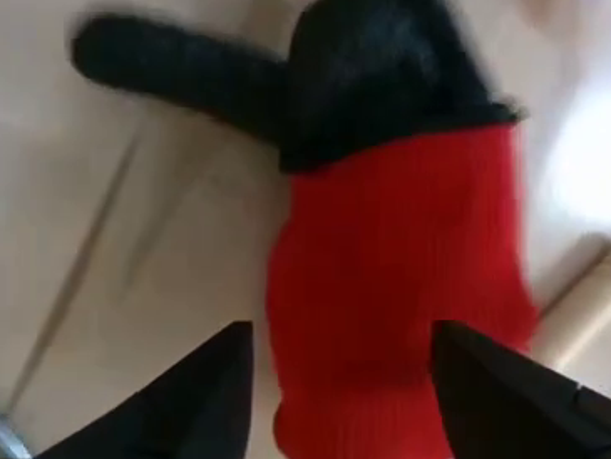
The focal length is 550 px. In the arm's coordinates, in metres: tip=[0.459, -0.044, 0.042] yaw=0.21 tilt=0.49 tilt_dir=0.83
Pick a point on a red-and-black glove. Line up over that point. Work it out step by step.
Red-and-black glove: pixel (397, 277)
Spot straight below the gripper: (317, 331)
Gap right in the picture: about 0.015 m
Gap up in the picture: about 0.013 m
Picture right, in the arm's axes = (cos(yaw), sin(yaw)) = (cos(0.21), sin(0.21)) = (0.978, 0.208)
Picture up, in the arm's axes = (-sin(yaw), cos(yaw)) = (-0.208, 0.978)
Move = gap right * picture right + gap up * picture up = 0.015 * (0.978, 0.208) + 0.013 * (-0.208, 0.978) = (0.012, 0.016) m
New position = tip + move = (0.459, -0.044) + (0.012, 0.016) = (0.471, -0.028) m
Length of the move = sqrt(0.012^2 + 0.016^2) = 0.02000 m
Lined up before moving (within 0.02 m)? 0.02000 >= 0.02, so no
